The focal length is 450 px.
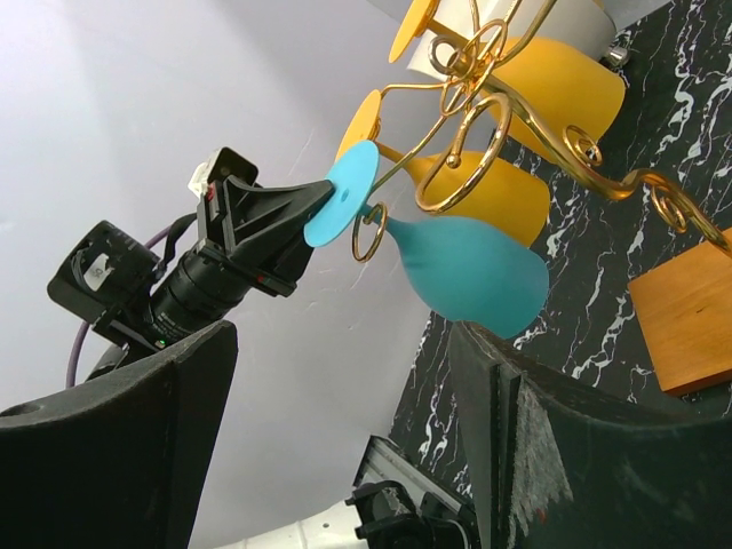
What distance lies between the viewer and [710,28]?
518mm

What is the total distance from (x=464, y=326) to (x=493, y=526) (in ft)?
0.173

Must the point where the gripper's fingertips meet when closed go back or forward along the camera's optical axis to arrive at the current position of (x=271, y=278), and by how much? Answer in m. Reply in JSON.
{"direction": "forward", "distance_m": 0.177}

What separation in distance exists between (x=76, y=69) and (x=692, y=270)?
81.8 cm

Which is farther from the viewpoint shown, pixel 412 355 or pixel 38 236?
pixel 412 355

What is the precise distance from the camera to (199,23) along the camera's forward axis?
2.337 ft

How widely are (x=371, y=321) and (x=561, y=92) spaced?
0.556 metres

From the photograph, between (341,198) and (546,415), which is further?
(341,198)

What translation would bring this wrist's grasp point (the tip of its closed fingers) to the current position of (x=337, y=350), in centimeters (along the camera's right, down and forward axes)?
(-4.3, 11.1, 65.3)

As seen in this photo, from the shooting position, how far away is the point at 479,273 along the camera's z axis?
0.303 m

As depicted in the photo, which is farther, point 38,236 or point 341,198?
point 38,236

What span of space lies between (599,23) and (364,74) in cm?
39.5

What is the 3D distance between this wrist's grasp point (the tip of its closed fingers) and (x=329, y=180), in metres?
0.179

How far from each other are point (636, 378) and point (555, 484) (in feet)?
1.417

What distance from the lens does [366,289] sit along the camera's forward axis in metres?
0.820

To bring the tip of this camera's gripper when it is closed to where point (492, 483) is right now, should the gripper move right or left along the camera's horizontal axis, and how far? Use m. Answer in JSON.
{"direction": "right", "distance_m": 0.037}

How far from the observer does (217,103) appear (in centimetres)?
72.4

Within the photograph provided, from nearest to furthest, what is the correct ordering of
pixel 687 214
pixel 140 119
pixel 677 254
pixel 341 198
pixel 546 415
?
pixel 546 415
pixel 341 198
pixel 687 214
pixel 677 254
pixel 140 119

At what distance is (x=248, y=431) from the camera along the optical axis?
748mm

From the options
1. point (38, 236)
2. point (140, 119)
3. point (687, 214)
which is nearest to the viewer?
point (687, 214)

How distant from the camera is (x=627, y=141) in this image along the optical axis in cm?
56.3

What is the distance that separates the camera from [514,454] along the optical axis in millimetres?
91

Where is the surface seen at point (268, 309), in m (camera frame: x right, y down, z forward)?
(-0.166, 0.051, 0.756)

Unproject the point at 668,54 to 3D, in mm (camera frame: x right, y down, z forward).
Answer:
(379, -282, 559)

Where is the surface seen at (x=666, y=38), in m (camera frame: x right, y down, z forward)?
(0.386, -0.310, 0.574)

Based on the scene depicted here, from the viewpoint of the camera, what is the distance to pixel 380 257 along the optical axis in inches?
32.67
